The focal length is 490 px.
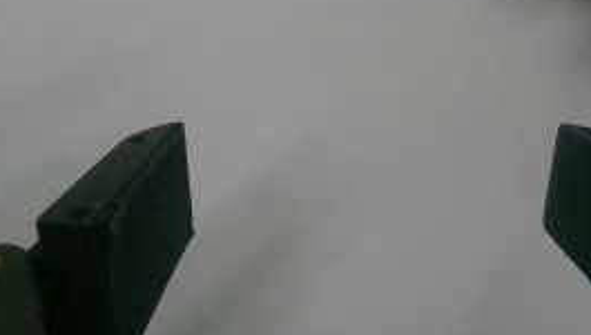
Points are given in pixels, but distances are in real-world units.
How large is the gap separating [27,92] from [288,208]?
99mm

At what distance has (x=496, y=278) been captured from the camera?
0.183m

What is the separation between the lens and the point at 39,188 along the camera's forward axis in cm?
15.4

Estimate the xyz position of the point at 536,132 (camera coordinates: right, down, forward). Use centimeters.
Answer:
(11.9, -1.7, 23.3)

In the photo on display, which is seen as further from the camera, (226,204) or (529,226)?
(529,226)

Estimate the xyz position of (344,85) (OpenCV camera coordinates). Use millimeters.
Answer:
(22, -36, 213)

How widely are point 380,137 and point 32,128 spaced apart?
129 millimetres

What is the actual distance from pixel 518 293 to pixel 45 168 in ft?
0.568

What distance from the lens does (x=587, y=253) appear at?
3.46 inches

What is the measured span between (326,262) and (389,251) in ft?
0.082

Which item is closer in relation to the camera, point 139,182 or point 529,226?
point 139,182

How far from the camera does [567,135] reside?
3.61 inches

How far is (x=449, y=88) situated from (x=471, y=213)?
6.7cm

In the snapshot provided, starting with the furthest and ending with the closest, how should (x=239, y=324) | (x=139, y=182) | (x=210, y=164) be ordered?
(x=210, y=164), (x=239, y=324), (x=139, y=182)

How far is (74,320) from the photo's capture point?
0.235ft

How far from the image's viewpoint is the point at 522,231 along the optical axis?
199 mm

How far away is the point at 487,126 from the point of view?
8.87 inches

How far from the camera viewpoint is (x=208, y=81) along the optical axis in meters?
0.193

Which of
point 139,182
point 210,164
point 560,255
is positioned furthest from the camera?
point 560,255

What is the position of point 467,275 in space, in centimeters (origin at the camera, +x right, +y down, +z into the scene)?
(6.5, 4.1, 18.0)

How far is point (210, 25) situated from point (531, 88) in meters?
0.169

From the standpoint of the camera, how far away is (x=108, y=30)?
19.3 centimetres

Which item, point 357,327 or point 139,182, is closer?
point 139,182
